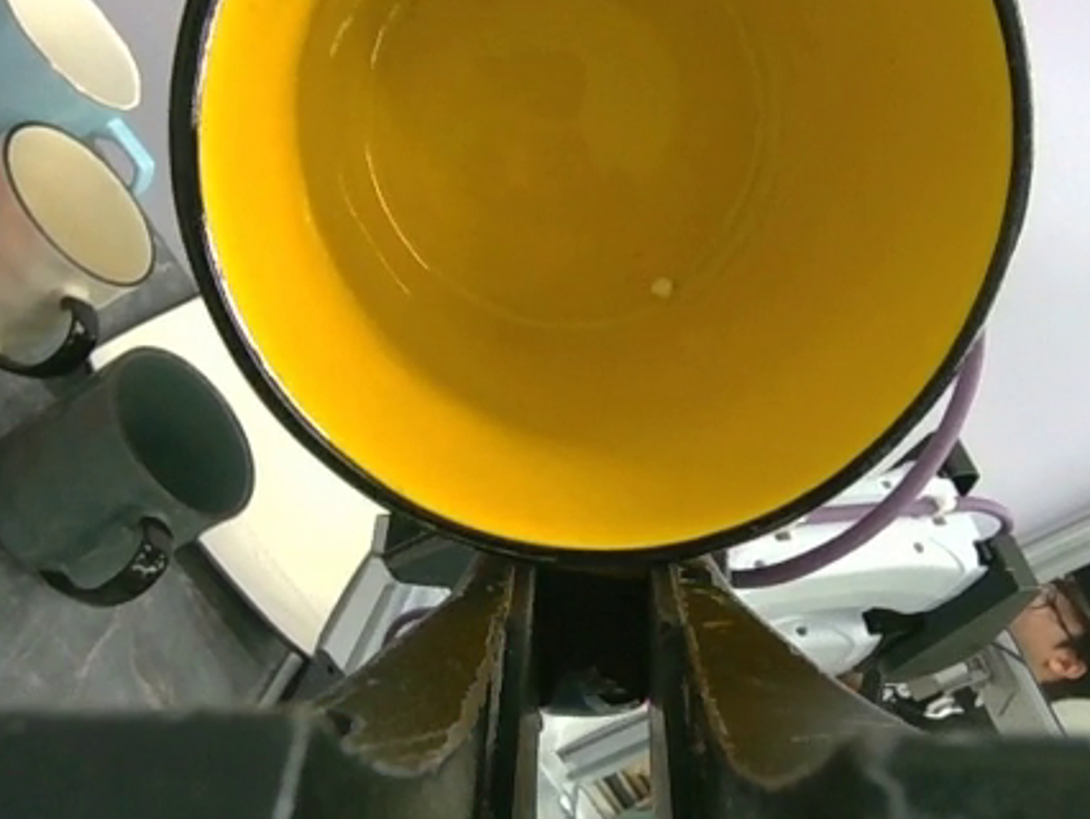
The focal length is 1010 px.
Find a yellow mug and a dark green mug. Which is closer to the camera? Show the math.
Yellow mug: at (600, 113), depth: about 15.7 cm
Dark green mug: at (111, 482), depth: about 42.5 cm
Depths: 15.7 < 42.5
Closer: yellow mug
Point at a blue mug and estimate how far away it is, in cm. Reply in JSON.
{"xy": [24, 49], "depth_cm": 45.7}
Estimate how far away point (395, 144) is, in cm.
14.7
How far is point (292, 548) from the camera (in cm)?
63.1
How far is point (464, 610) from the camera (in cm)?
10.4
